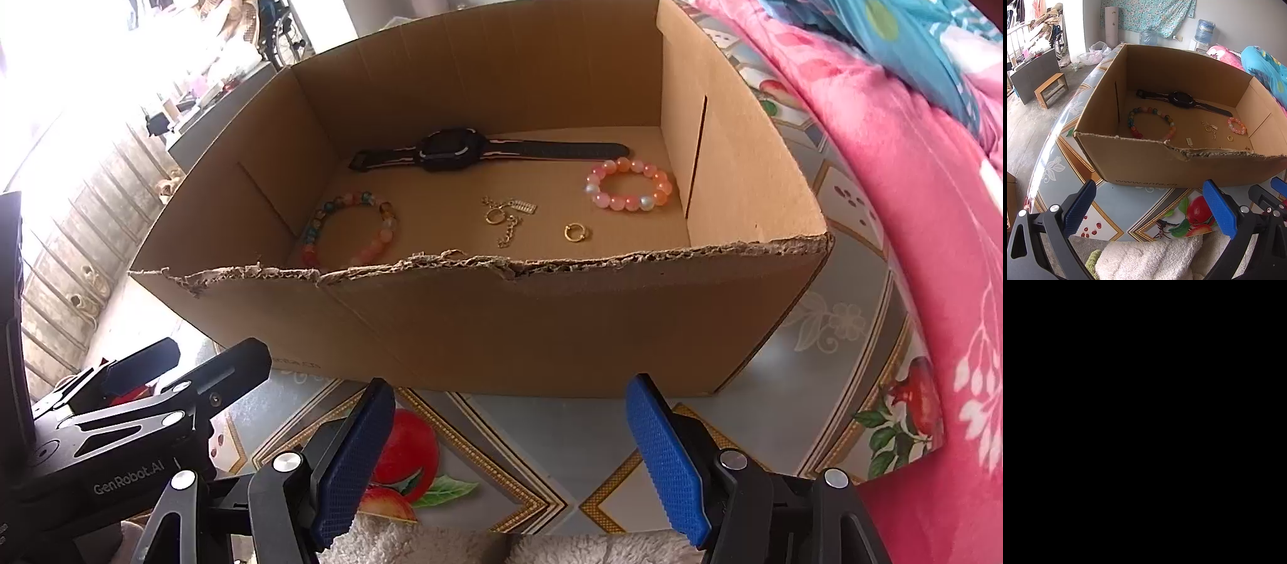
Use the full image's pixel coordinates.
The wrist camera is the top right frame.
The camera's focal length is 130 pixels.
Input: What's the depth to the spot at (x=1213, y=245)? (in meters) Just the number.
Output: 0.125
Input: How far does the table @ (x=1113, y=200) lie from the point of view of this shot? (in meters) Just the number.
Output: 0.156
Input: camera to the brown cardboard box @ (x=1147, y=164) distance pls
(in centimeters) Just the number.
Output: 10.4
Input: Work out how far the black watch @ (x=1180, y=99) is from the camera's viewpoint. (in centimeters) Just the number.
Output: 24.1
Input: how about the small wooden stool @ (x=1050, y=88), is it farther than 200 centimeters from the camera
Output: Nope.
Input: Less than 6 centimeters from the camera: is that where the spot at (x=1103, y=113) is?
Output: Nope.
